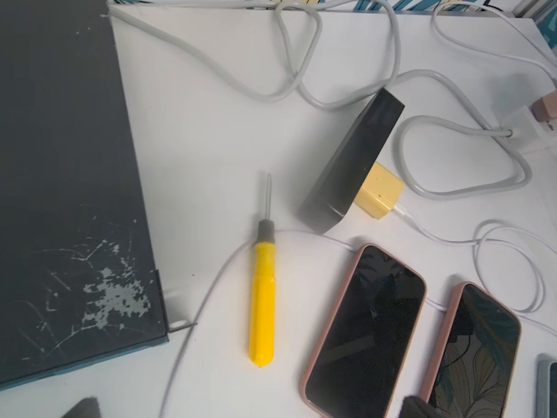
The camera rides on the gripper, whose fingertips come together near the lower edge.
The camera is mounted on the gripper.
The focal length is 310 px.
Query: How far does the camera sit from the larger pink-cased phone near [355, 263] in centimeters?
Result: 28.7 centimetres
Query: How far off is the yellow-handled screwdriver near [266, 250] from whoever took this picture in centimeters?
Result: 26.4 centimetres
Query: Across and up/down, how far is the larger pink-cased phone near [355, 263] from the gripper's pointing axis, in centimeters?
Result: 9.9 centimetres to the right; 6.5 centimetres down
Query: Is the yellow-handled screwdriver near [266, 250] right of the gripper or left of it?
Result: Right
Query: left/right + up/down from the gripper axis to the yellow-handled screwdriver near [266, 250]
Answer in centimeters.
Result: 1.5 centimetres to the right; 4.3 centimetres down
